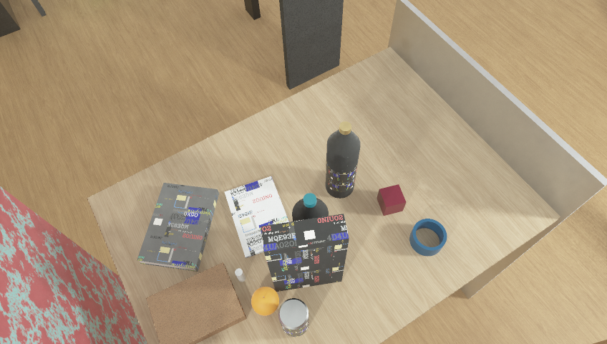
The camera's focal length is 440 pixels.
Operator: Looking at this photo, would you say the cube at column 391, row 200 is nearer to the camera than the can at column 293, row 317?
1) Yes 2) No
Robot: 2)
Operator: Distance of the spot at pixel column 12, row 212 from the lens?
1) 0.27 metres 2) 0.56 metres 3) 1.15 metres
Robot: 3)
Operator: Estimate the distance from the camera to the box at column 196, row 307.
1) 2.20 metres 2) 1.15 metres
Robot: 2)
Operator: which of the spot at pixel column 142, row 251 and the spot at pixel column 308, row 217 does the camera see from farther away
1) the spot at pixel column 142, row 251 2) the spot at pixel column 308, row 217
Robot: 1)
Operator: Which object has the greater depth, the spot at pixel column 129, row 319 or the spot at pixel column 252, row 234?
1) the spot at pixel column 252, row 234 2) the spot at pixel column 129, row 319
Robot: 2)
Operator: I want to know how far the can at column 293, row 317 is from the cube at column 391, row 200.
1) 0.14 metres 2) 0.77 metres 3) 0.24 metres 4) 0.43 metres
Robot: 4)
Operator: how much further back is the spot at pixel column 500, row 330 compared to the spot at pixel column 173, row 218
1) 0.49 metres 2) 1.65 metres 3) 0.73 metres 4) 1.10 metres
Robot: 3)
